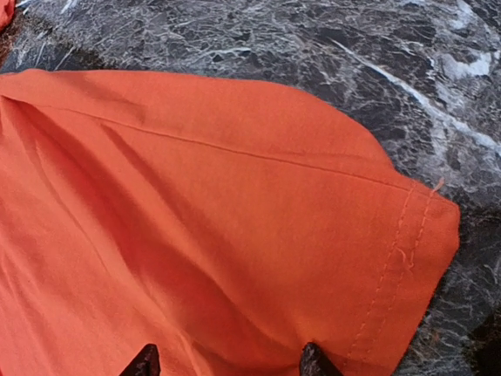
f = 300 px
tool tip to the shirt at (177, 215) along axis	1.5 in.
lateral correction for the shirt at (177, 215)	Left.
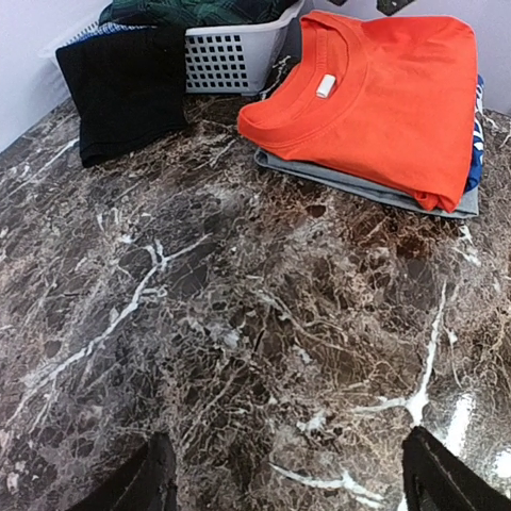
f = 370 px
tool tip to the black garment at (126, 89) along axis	14.6 in.
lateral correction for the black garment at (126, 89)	Left.
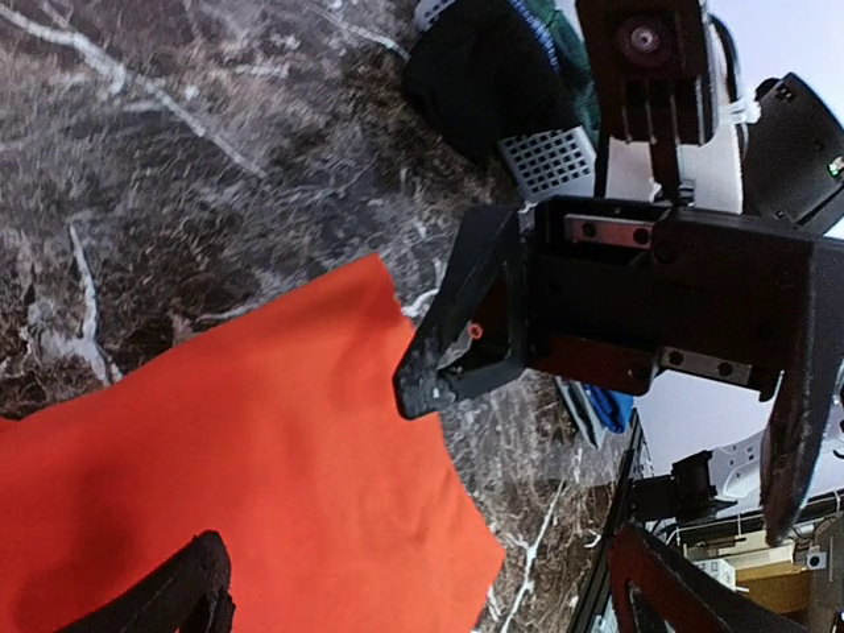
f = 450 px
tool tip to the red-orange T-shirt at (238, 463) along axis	1.8 in.
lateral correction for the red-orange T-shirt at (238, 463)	Left.
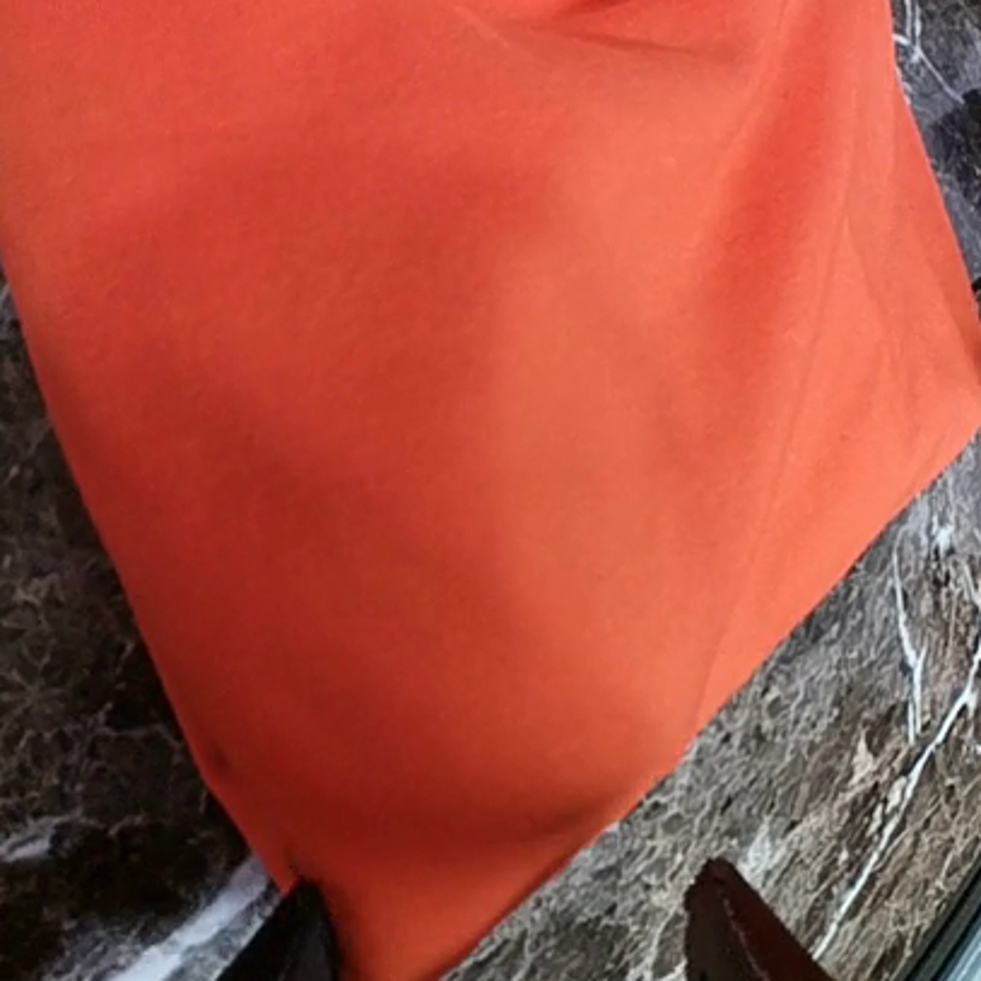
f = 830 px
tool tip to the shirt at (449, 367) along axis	0.9 in.
